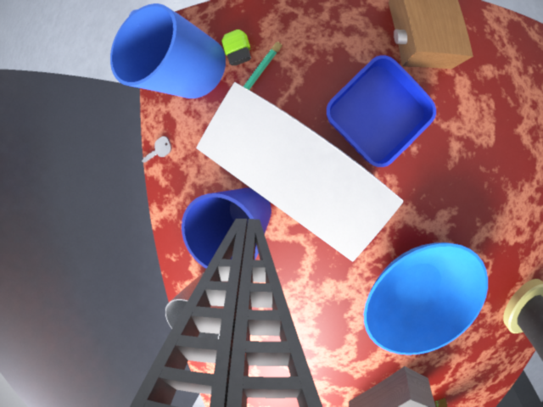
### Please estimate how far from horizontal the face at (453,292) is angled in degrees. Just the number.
42

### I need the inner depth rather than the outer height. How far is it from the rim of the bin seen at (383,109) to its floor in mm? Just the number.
27

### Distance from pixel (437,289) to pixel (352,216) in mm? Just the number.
211

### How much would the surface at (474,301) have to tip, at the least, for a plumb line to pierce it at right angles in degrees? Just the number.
68

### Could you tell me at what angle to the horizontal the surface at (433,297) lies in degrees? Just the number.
5

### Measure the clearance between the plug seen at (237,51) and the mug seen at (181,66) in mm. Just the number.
5

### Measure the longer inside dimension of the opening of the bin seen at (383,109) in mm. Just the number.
83

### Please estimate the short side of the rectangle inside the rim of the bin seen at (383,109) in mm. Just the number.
75

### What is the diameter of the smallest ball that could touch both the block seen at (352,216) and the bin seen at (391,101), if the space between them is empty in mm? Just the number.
7

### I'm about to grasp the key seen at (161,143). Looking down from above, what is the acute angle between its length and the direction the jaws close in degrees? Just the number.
26

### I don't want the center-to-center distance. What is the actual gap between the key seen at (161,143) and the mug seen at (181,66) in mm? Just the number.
55

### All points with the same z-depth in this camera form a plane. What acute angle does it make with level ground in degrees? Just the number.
19

